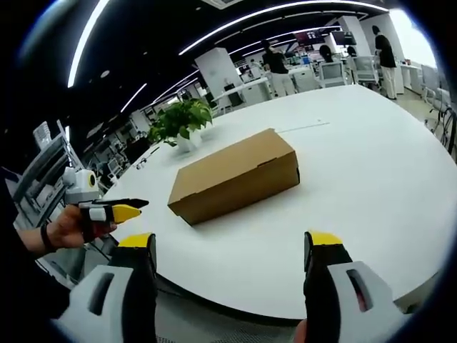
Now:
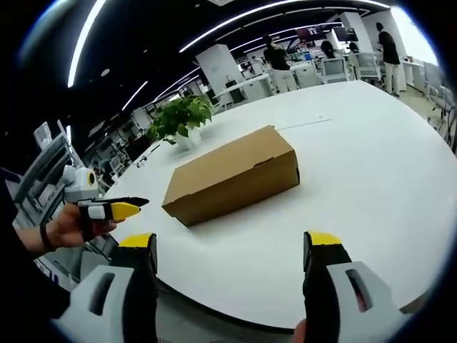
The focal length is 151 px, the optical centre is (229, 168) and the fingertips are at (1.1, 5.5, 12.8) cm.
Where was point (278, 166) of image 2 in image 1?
[279, 166]
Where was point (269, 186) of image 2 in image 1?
[271, 185]
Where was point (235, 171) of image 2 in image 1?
[239, 170]
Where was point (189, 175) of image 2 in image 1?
[194, 175]
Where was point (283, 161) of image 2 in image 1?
[284, 161]
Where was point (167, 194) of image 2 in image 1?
[172, 193]
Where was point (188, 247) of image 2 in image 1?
[192, 245]
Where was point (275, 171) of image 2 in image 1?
[277, 171]
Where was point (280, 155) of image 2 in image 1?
[282, 155]
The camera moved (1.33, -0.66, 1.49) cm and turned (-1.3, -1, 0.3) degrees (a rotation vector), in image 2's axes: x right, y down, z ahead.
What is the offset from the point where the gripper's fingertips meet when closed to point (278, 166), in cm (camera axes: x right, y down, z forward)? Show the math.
In image 1: (279, 166)
Lens distortion: small
With the camera's turn undone = (279, 166) rotated by (1.3, 1, -0.3) degrees = (282, 162)
Disparity in x = 282 − 278 = 4 px, too small to triangulate
Depth ≈ 26.5 cm
Right of the camera ≈ 9.0 cm
Down from the camera ≈ -0.5 cm
From the fingertips = (right, down, depth) − fingertips = (9.0, -0.5, 26.5) − (1.1, 5.5, 12.8) = (7.9, -6.0, 13.7) cm
Between the fingers? no
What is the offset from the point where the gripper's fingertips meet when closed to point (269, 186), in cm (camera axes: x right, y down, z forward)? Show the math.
In image 1: (271, 185)
Lens distortion: small
With the camera's turn undone = (271, 185) rotated by (1.3, 1, -0.3) degrees = (274, 181)
Disparity in x = 274 − 269 = 5 px, too small to triangulate
Depth ≈ 29.1 cm
Right of the camera ≈ 8.0 cm
Down from the camera ≈ 3.4 cm
From the fingertips = (right, down, depth) − fingertips = (8.0, 3.4, 29.1) − (1.1, 5.5, 12.8) = (6.9, -2.1, 16.3) cm
Between the fingers? no
